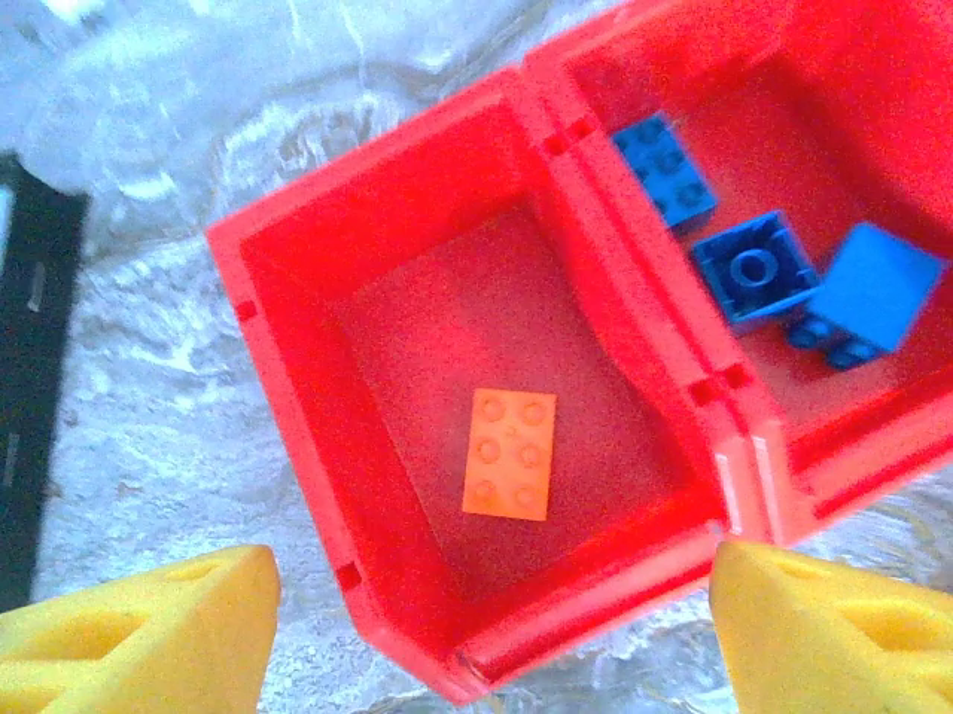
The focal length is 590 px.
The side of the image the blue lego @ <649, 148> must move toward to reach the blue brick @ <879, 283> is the right.
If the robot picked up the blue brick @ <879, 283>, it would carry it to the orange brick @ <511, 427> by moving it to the left in the frame.
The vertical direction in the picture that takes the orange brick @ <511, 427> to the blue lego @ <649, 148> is up.
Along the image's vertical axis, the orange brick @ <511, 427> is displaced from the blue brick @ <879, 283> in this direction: down.
